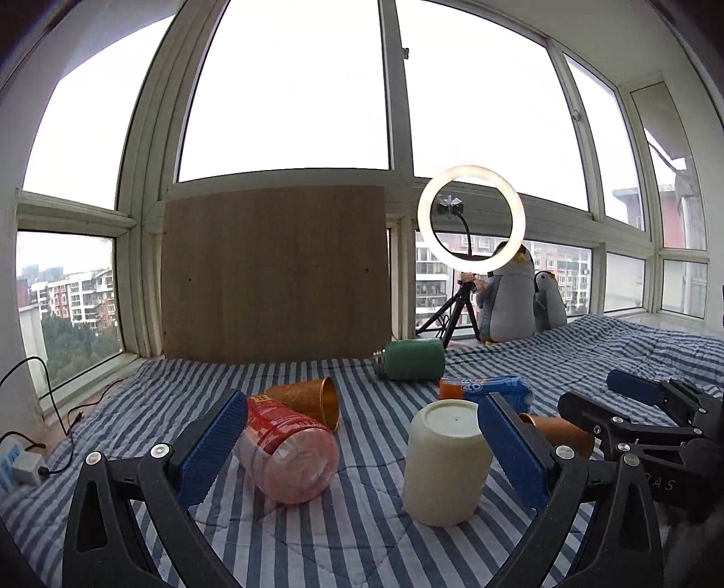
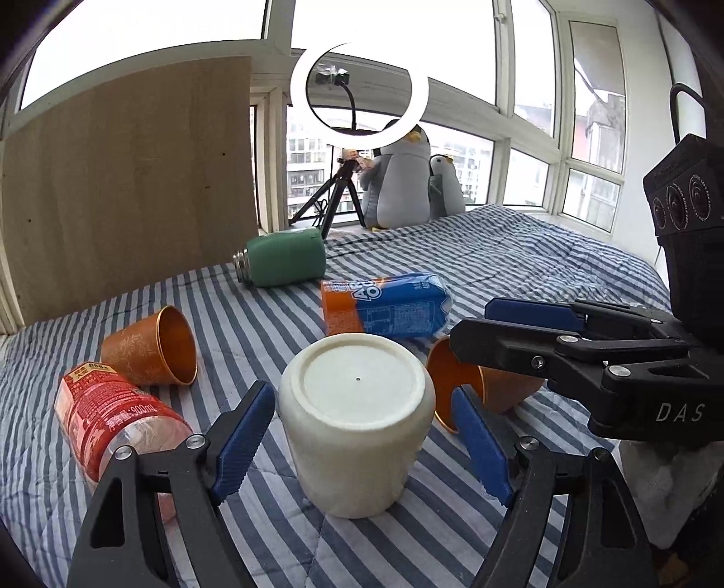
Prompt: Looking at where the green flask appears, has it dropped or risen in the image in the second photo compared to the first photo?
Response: Risen

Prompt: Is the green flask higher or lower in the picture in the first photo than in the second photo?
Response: Lower

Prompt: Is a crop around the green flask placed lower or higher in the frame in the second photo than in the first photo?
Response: Higher

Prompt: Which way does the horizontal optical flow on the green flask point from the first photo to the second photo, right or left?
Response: Left

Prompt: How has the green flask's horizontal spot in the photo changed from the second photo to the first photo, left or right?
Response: Right

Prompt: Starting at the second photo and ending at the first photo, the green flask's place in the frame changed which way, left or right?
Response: Right

